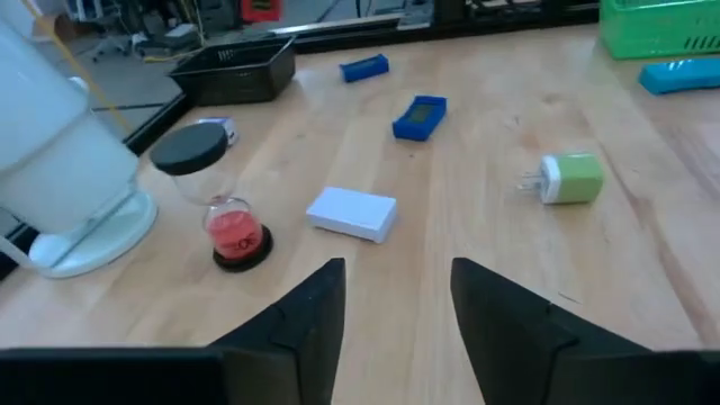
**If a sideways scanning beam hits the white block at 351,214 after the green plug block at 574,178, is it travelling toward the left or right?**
Left

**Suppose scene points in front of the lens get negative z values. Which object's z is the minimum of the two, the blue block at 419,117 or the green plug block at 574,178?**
The blue block

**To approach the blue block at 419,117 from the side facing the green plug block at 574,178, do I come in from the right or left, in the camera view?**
Right

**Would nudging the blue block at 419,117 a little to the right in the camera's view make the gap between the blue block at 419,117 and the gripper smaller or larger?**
Larger

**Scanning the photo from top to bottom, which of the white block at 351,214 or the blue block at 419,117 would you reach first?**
The blue block

